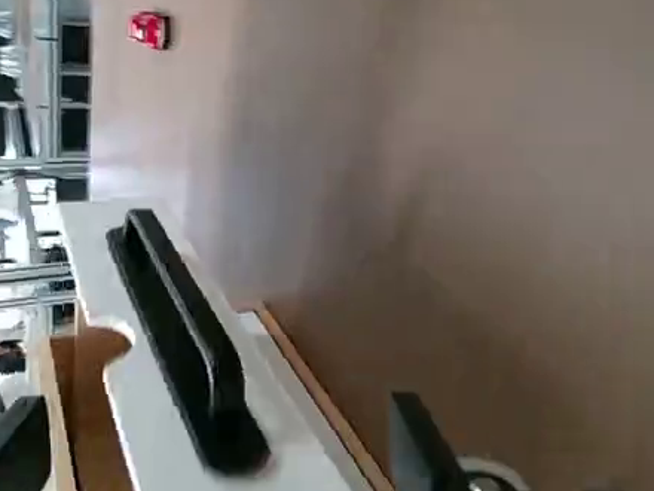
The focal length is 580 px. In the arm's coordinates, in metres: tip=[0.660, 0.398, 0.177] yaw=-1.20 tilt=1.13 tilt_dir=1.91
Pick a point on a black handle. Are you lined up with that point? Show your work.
Black handle: pixel (188, 342)
Going straight down, the gripper lands at: (638, 308)
Offset right in the image ≈ -0.118 m
Offset up in the image ≈ -0.027 m
Image right, in the arm's axes = (cos(yaw), sin(yaw)) = (cos(-1.20), sin(-1.20)) = (0.362, -0.932)
Image up, in the arm's axes = (-sin(yaw), cos(yaw)) = (0.932, 0.362)
Move = offset right × image right + offset up × image up = -0.118 × (0.362, -0.932) + (-0.027) × (0.932, 0.362) = (-0.068, 0.100) m
Target = tip + move = (0.660, 0.398) + (-0.068, 0.100) = (0.592, 0.498) m
Distance to move = √((-0.068)² + 0.100²) = 0.121 m
Lined up (within 0.02 m)? 0.121 ≥ 0.02, so no
